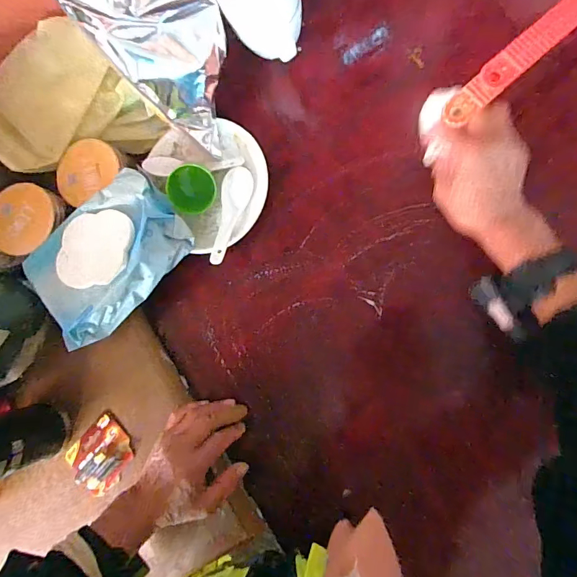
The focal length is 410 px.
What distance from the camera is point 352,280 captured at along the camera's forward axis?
45.8 cm

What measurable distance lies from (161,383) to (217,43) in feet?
1.249

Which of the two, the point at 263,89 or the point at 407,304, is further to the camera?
the point at 263,89

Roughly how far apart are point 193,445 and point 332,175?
32.8 cm

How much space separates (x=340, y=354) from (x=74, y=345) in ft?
0.973

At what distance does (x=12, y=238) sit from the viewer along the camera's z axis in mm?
458

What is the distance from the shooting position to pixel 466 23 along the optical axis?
458mm

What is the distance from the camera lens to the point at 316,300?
0.467 meters

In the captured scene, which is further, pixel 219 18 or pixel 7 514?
pixel 7 514

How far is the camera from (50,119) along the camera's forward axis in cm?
47.5

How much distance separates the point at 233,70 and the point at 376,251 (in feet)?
0.941

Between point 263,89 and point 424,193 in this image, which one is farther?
point 263,89

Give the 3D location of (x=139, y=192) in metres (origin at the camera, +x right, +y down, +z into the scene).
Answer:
(-0.160, -0.103, 0.440)

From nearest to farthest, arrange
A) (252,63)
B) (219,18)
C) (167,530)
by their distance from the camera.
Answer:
(219,18)
(167,530)
(252,63)

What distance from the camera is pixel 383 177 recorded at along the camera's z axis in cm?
45.0

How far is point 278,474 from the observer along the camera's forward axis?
46.6cm

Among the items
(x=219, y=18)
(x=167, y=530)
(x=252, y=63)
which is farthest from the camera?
(x=252, y=63)

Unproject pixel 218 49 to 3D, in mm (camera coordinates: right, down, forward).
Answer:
(-73, -248, 429)

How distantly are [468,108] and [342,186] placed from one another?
0.489ft

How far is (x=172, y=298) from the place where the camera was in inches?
19.58

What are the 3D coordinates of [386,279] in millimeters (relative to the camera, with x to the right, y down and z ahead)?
(107, -10, 452)

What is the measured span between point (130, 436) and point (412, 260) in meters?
0.383

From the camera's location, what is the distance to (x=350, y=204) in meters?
0.456
